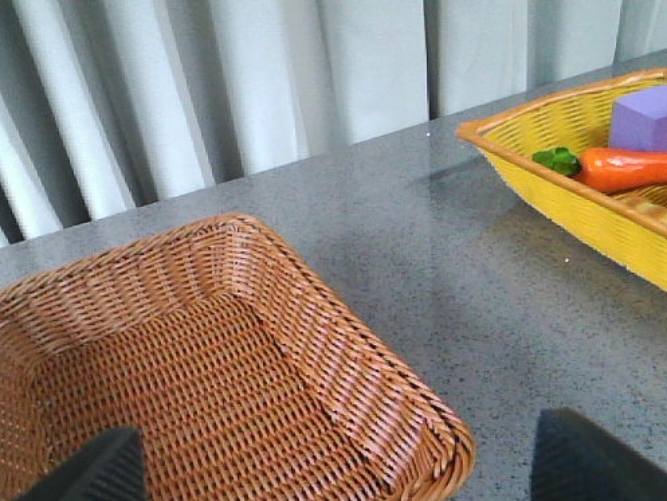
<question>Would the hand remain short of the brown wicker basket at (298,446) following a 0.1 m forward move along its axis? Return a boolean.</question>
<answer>true</answer>
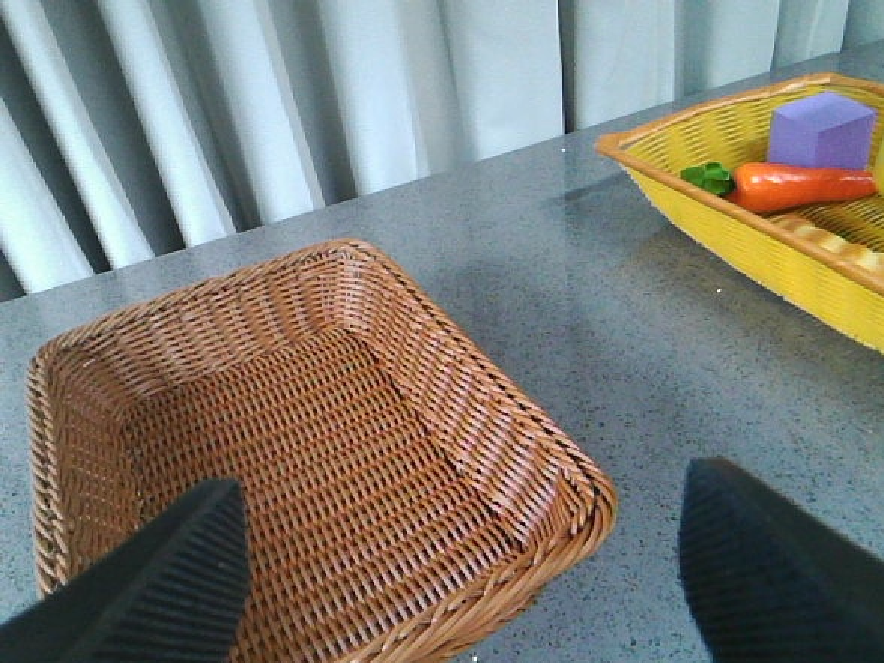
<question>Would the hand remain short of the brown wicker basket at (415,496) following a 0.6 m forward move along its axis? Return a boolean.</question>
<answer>false</answer>
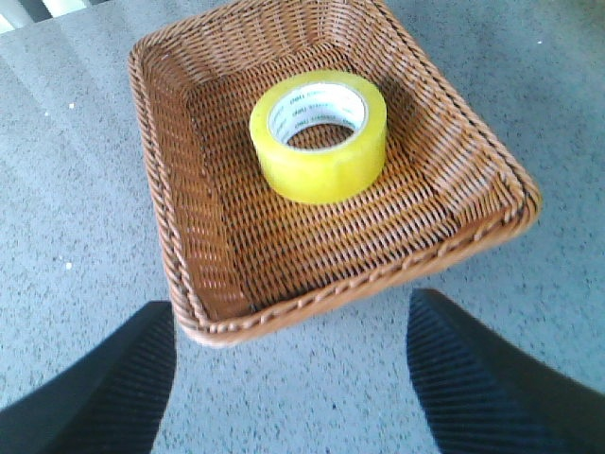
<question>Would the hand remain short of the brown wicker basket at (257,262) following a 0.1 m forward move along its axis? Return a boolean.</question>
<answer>true</answer>
